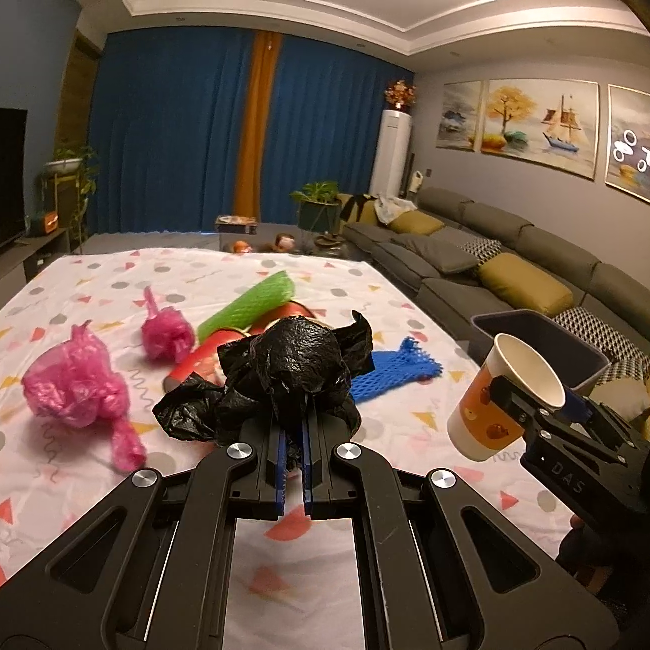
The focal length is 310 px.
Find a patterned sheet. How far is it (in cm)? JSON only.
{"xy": [290, 574], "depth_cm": 15.1}
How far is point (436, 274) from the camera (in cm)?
171.0
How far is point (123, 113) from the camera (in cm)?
226.3
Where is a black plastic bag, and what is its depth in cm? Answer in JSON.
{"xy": [298, 362], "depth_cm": 9.8}
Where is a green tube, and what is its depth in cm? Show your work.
Position in the image: (273, 292)
Edges: (199, 340), (291, 281)
Apparent span = √((291 − 199)² + (340 − 281)²) = 109 px
Actual span ≈ 12.6 cm
Distance from the camera = focal length × actual span ÷ apparent span = 310 × 12.6 ÷ 109 = 35.8 cm
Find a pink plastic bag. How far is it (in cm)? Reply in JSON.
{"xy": [168, 337], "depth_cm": 31.3}
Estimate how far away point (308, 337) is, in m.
0.11
